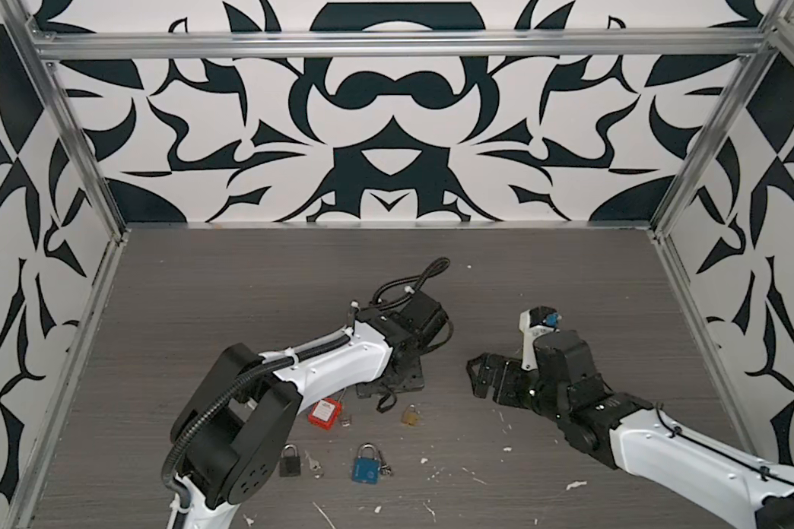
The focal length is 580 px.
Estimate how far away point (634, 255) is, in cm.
124.2
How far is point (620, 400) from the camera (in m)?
0.669
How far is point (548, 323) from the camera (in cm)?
80.8
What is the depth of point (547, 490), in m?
0.885
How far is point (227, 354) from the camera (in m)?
0.559
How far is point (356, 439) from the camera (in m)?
0.938
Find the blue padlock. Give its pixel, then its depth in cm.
(366, 467), 90.5 cm
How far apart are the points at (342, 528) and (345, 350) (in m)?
0.355
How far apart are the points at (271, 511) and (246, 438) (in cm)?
39.3
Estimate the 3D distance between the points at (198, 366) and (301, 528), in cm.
41.0
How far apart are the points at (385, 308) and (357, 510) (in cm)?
31.6
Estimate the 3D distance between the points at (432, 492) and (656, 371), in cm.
46.6
